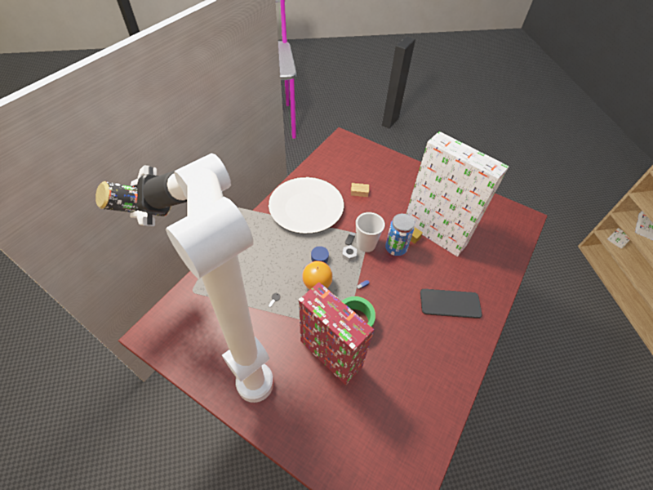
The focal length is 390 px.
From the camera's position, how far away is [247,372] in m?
0.742

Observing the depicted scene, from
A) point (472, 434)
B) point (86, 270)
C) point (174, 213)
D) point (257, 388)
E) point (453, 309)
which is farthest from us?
point (472, 434)

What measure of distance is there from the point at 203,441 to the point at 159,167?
1.067 meters

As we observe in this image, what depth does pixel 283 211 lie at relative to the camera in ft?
3.988

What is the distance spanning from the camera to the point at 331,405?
0.880 m

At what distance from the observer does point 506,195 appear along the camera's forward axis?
2.400 m

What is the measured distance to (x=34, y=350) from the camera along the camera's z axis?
1.724 metres

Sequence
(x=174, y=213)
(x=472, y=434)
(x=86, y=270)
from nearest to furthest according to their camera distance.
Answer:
(x=86, y=270), (x=174, y=213), (x=472, y=434)

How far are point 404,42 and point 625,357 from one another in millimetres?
2042

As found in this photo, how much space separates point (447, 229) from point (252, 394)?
2.211ft

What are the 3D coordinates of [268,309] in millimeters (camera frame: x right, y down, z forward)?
(-150, 170, 1017)

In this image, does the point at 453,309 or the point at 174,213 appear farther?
the point at 174,213

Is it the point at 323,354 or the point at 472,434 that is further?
the point at 472,434

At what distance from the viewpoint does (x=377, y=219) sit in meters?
1.102

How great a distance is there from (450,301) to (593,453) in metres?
1.120

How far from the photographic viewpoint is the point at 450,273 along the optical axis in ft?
3.628

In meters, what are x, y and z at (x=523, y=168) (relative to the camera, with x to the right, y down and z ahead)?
(1.294, -0.501, 2.554)

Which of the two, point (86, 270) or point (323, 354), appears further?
point (86, 270)

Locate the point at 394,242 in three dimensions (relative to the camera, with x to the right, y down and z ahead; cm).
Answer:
(19.1, -0.6, 108.8)

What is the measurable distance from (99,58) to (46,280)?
1.912 feet

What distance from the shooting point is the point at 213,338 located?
0.966m

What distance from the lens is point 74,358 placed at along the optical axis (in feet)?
5.604

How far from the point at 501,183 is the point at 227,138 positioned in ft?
5.950
